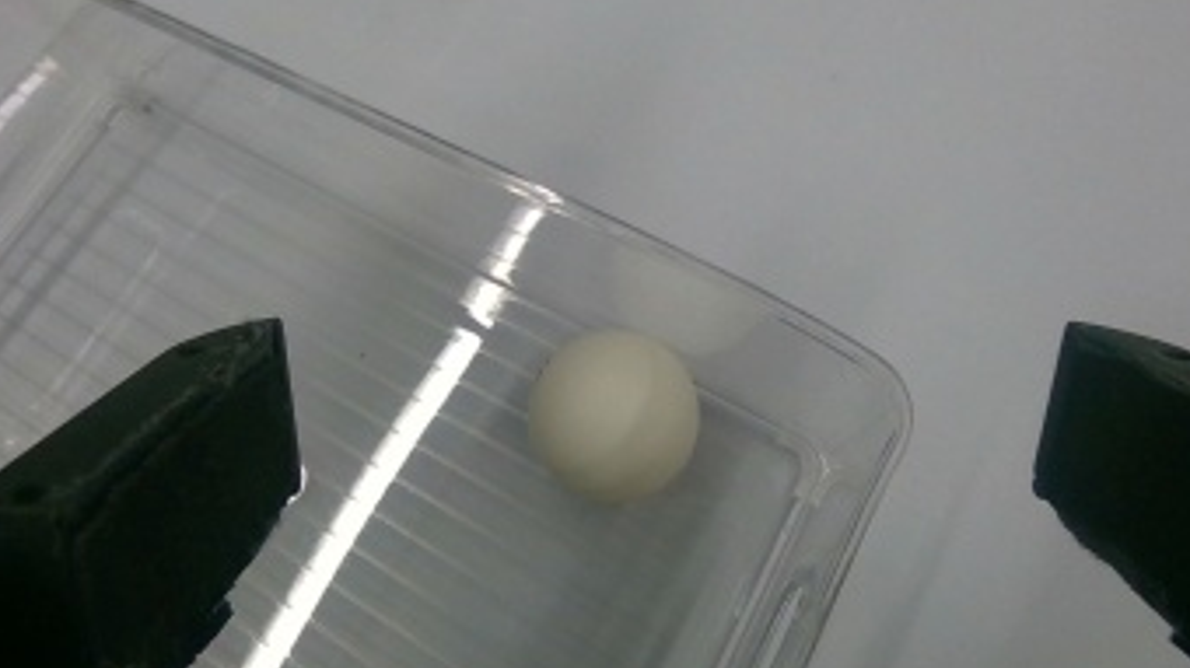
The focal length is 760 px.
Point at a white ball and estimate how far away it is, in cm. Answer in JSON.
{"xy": [617, 410], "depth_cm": 16.8}
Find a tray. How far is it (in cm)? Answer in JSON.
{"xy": [131, 194], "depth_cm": 25.1}
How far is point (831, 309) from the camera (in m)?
0.216
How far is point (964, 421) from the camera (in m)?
0.203
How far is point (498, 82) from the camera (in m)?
0.253
